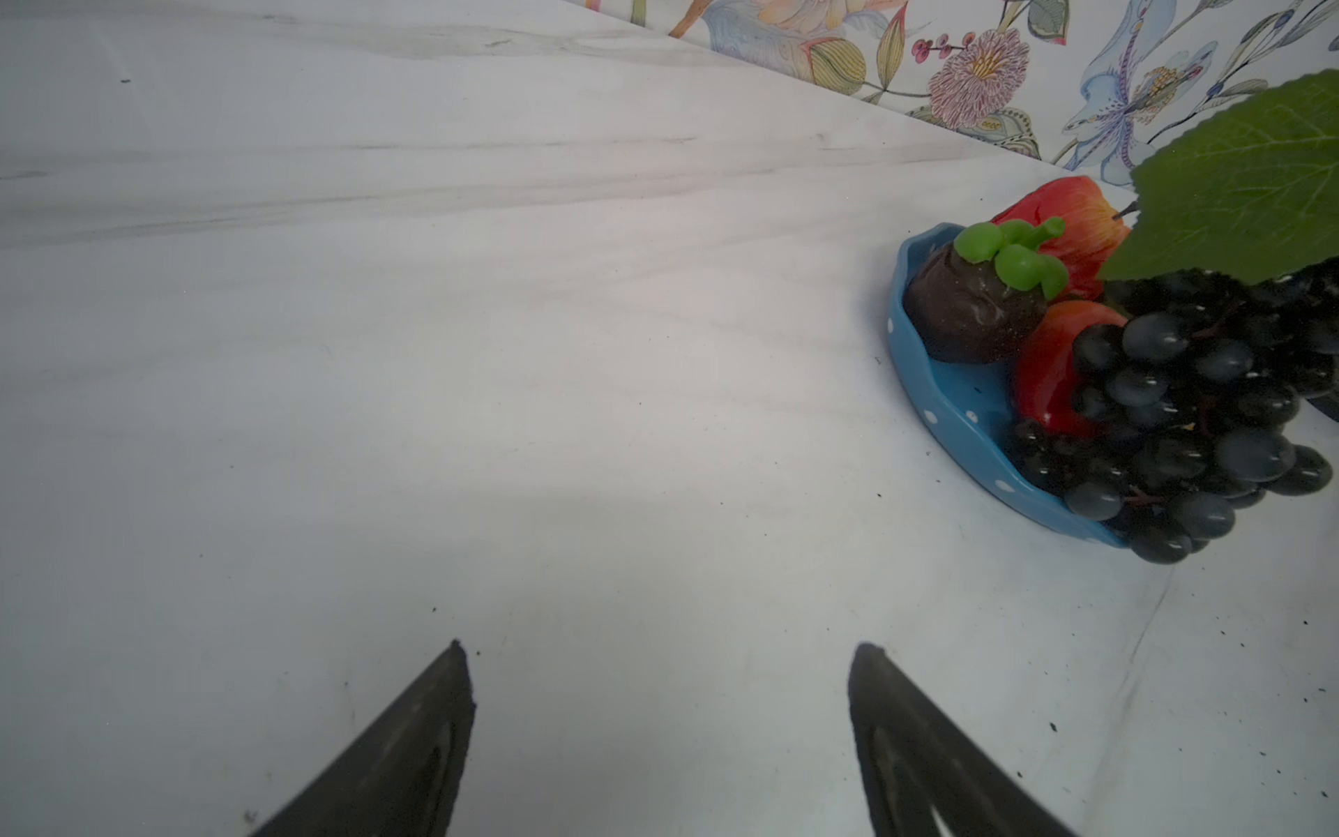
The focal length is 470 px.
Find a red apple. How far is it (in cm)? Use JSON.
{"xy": [1048, 379], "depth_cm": 21.7}
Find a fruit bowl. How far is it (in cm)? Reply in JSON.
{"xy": [969, 385], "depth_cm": 24.6}
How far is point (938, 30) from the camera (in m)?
0.413
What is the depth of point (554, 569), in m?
0.157
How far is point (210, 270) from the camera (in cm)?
17.1
